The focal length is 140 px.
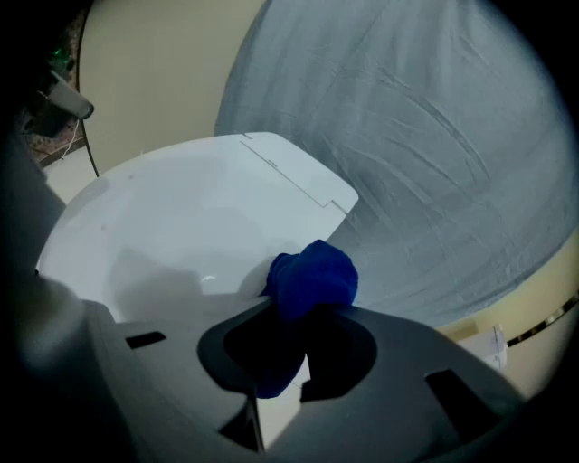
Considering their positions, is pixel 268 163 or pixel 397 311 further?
pixel 397 311

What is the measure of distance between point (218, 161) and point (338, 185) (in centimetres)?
31.7

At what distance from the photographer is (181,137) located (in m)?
0.67

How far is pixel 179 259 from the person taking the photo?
132 mm

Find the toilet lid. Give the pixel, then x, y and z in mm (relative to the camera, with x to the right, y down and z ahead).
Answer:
[180,218], at (-152, -13, 161)

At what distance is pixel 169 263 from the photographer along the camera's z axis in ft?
0.41

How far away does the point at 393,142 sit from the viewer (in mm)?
330

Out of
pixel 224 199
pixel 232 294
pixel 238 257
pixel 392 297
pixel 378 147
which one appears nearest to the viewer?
pixel 232 294

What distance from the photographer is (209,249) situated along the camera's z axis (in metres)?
0.15

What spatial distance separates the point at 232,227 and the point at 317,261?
0.14 m

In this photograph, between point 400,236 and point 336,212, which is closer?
point 336,212

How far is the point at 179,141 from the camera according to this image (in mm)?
671

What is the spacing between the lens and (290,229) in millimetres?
221

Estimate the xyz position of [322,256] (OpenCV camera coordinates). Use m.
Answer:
(0.025, 0.022, 0.101)

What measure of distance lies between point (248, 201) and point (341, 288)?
0.19 metres

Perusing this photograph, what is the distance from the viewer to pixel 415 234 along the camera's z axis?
395 millimetres

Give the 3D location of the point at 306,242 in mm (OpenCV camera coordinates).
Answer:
(26, 24, 215)

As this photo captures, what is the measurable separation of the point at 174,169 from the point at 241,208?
0.16 metres

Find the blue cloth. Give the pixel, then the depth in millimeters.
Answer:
[311,277], 88 millimeters
